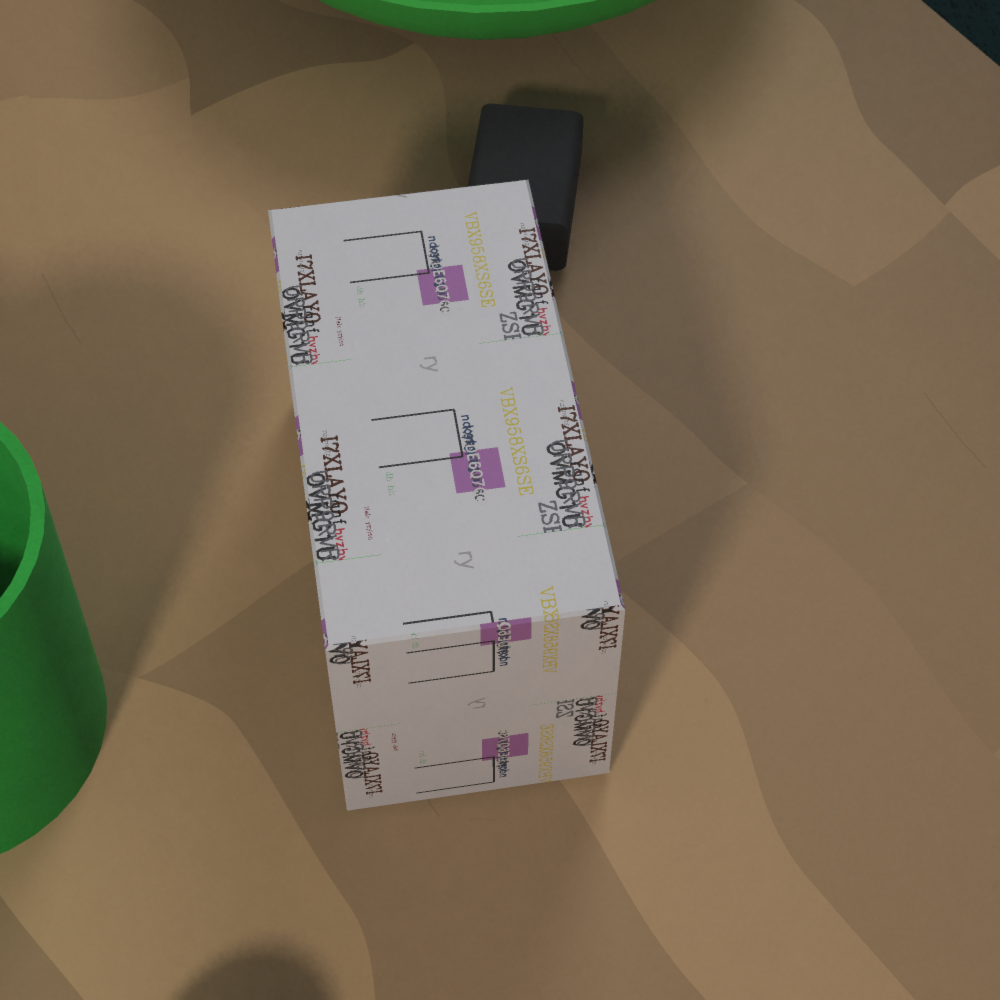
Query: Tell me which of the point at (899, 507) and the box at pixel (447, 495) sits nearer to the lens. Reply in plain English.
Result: I'd say the box at pixel (447, 495).
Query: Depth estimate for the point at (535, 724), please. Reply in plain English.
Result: Estimated at 470 millimeters.
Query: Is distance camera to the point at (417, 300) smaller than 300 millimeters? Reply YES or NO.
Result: NO
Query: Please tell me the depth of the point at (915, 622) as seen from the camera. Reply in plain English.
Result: I'd estimate 521 millimeters.
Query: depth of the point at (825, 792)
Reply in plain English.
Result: It's roughly 495 millimeters from the lens.
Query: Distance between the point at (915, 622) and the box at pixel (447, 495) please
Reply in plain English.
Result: It's about 139 millimeters.
